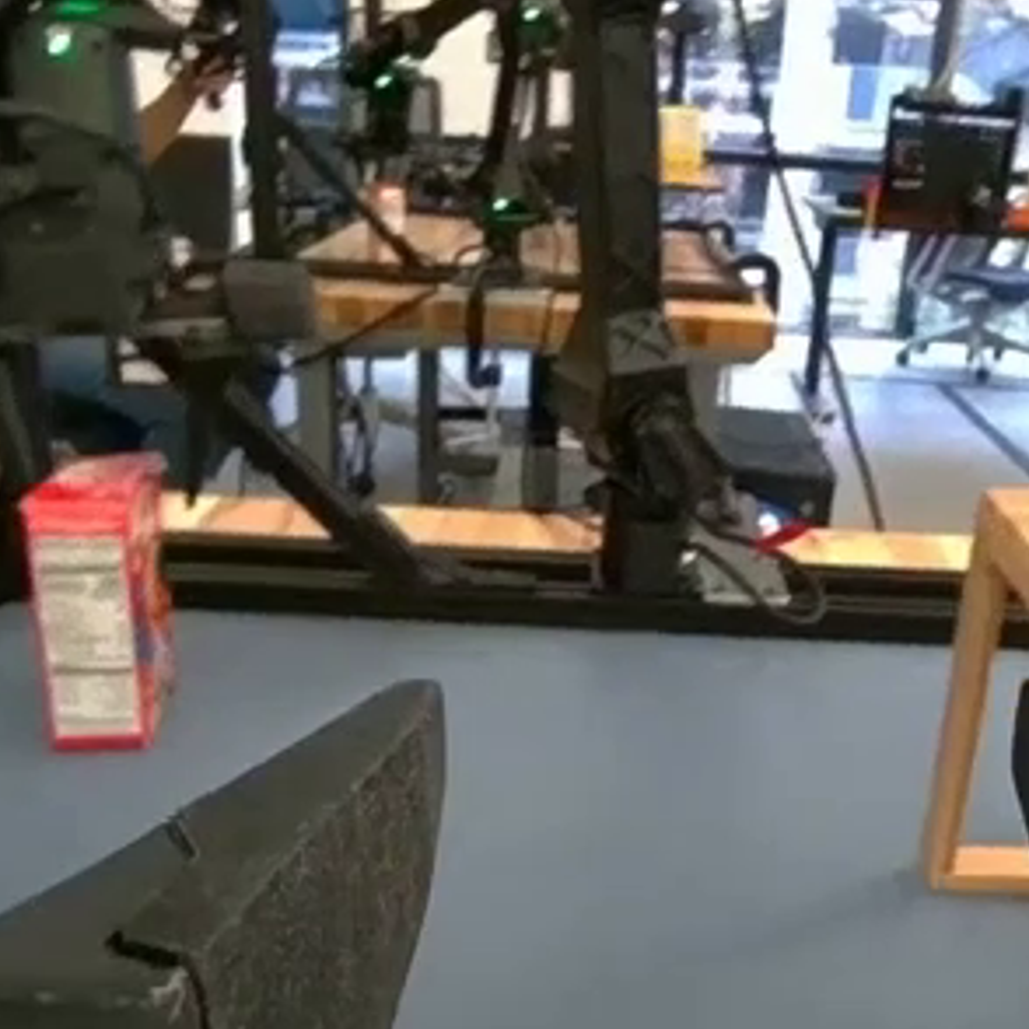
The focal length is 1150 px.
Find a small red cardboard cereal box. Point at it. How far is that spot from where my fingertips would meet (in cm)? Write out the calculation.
Where the fingertips would meet: at (759, 743), depth ≈ 10.9 cm
Small red cardboard cereal box: at (92, 505), depth ≈ 48.0 cm
Ahead = object depth − fingertip depth = 48.0 − 10.9 = 37.1 cm
Right of the fingertips ≈ -24.4 cm
Down from the fingertips ≈ -3.6 cm
Total distance = √(ahead² + right² + down²) = √(37.1² + (-24.4)² + (-3.6)²) = 44.6 cm
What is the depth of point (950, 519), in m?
3.055
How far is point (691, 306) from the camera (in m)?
1.693
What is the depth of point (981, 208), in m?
3.695
